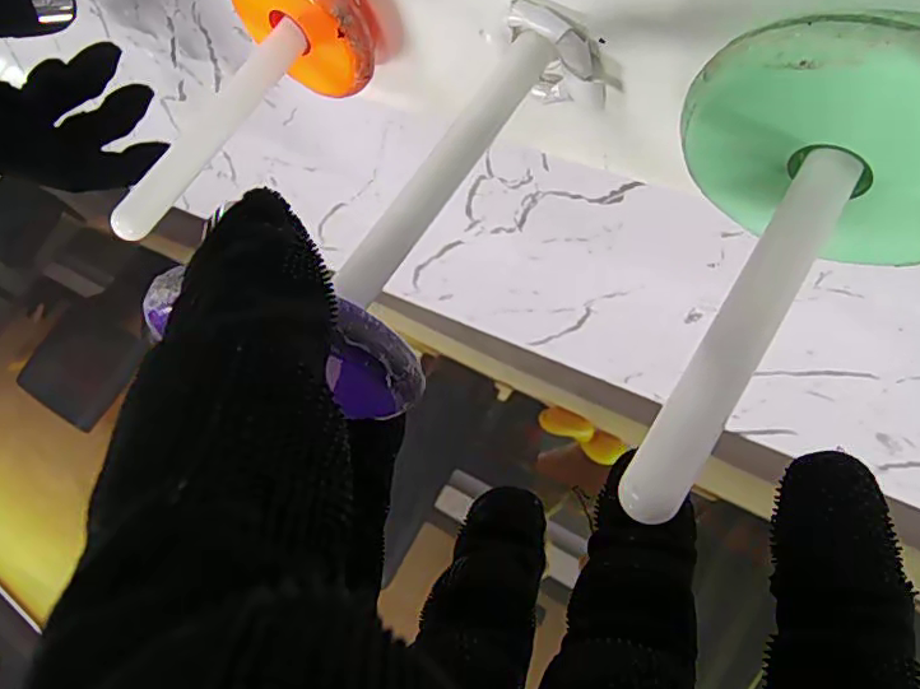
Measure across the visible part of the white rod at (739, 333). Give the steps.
Real size: about 7.6 cm
Endpoints: (636, 520), (840, 151)
Apparent size = sqrt((840 - 636)^2 + (520 - 151)^2) = 422 px
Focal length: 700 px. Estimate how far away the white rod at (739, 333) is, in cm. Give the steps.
Distance from the camera = focal length * real size / apparent size = 700 * 7.6 / 422 = 12.6 cm
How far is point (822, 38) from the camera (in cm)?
11.2
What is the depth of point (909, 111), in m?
0.111
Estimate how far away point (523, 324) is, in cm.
44.1
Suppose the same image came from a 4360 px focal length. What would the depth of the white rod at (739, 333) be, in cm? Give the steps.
Distance from the camera = focal length * real size / apparent size = 4360 * 7.6 / 422 = 78.5 cm
